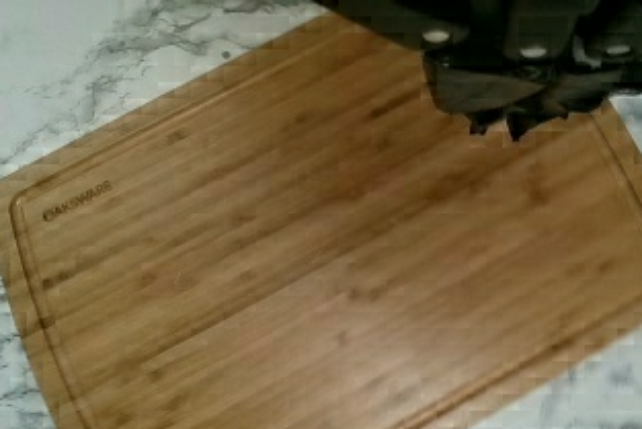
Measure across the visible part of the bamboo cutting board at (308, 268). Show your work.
True span ≈ 42.5 cm
Edges: (48, 399), (615, 115)
Apparent span = √((615 - 48)² + (399 - 115)²) = 634 px
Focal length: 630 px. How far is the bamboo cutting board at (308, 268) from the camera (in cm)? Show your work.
Depth = focal length × true span / apparent span = 630 × 42.5 / 634 = 42.2 cm
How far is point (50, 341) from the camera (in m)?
0.416
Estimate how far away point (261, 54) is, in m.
0.454
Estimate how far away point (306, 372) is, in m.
0.410
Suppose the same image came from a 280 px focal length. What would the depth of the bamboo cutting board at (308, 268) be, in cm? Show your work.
Depth = focal length × true span / apparent span = 280 × 42.5 / 634 = 18.8 cm
